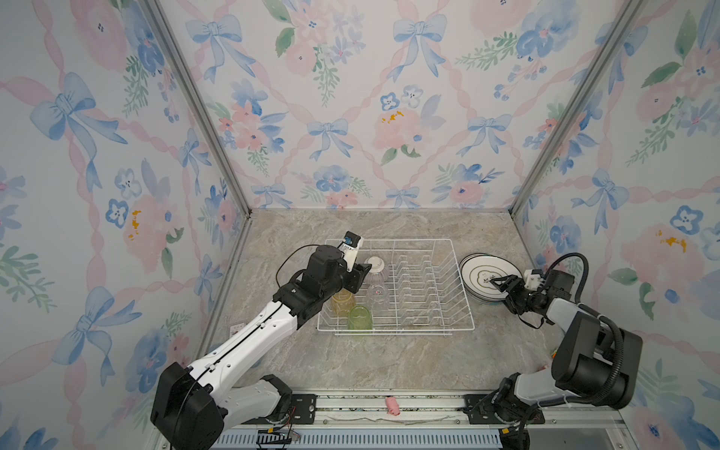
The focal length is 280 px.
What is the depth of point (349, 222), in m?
1.192
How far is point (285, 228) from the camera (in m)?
1.170
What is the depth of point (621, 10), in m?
0.720
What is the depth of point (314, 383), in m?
0.797
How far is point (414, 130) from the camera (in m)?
0.984
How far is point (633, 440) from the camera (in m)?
0.718
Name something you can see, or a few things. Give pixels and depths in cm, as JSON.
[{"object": "clear glass cup", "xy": [377, 295], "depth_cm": 85.4}]
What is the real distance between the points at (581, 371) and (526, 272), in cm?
47.5
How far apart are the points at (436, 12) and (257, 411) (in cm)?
105.5
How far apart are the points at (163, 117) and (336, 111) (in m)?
0.496
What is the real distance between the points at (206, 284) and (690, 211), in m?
1.293
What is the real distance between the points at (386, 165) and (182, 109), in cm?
69.2
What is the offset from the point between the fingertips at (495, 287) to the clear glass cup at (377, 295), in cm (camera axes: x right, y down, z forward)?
-39.2, 1.0, -7.2
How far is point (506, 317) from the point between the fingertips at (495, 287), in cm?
10.4
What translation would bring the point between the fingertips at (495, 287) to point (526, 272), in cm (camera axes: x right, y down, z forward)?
7.9, -5.5, -4.4
